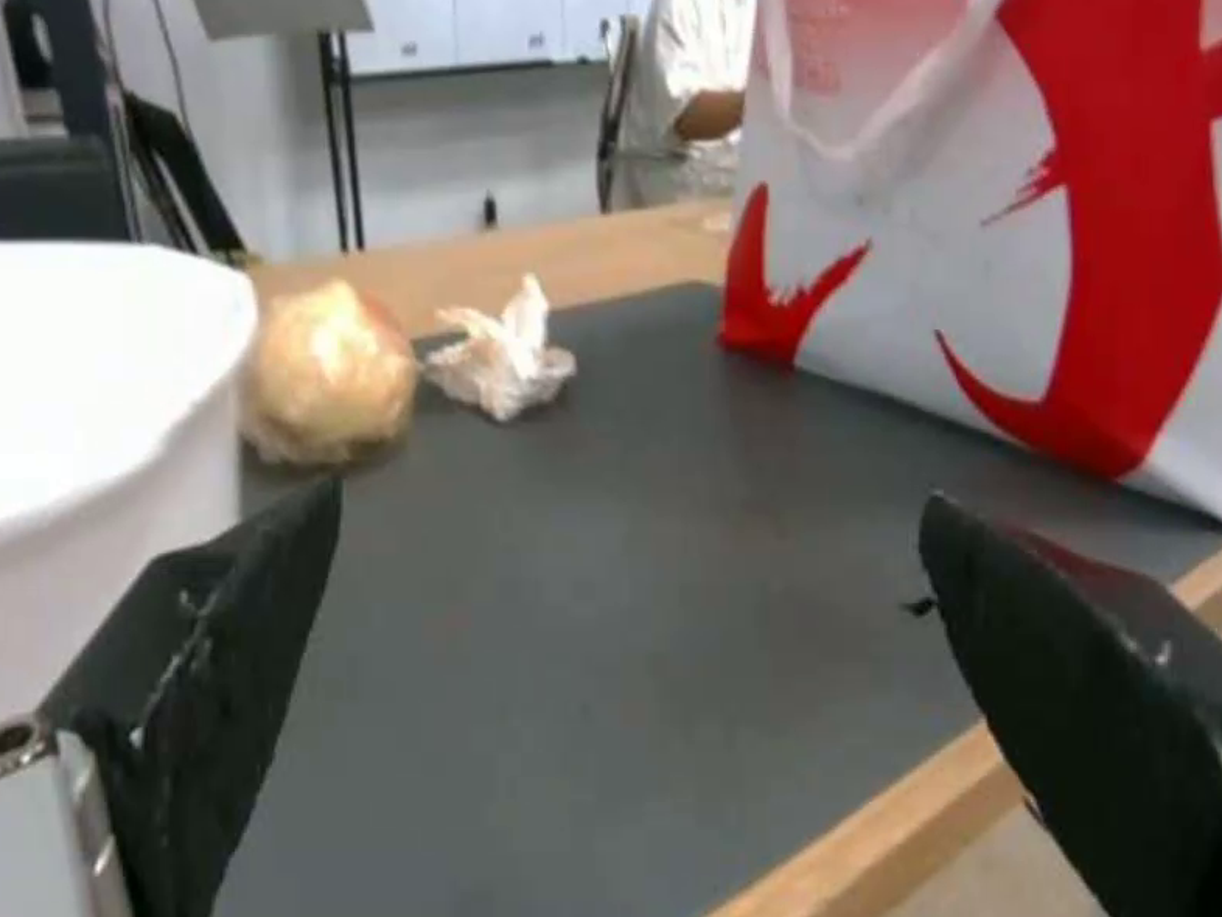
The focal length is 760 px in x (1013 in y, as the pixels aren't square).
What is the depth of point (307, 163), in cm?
273.4
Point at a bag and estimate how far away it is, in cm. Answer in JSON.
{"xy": [1029, 191], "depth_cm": 32.2}
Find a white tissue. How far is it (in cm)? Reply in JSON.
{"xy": [506, 370], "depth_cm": 40.5}
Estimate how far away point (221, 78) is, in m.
2.512
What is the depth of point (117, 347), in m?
0.264
